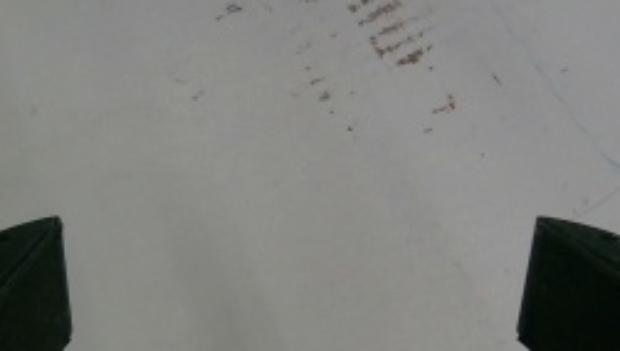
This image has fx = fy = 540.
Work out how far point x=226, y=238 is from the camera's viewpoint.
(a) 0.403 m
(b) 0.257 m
(b) 0.257 m

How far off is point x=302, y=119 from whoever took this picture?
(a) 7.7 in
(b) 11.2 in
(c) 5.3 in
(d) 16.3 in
(b) 11.2 in

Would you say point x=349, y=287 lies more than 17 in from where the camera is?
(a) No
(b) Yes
(a) No

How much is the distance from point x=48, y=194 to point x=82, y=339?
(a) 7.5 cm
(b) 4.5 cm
(a) 7.5 cm

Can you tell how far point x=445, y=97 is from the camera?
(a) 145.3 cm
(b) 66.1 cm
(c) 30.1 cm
(c) 30.1 cm

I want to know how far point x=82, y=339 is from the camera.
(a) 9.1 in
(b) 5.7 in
(a) 9.1 in

